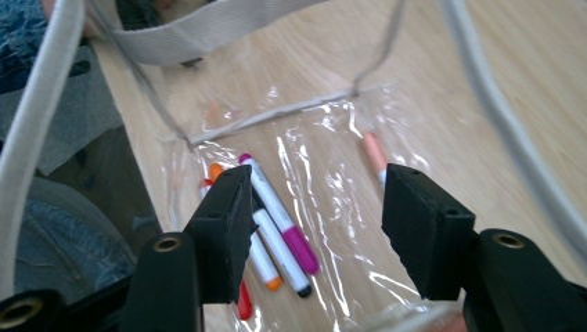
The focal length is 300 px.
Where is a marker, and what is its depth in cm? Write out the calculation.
Position in the image: (292, 235)
Endpoints: (242, 155), (315, 272)
Span in the image = √((315 − 242)² + (272 − 155)²) = 138 px
Actual span ≈ 13.5 cm
Distance from the camera = focal length × actual span / span in the image = 300 × 13.5 / 138 = 29.3 cm
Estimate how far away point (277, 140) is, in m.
0.326
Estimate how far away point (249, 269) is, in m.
0.285
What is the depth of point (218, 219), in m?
0.070
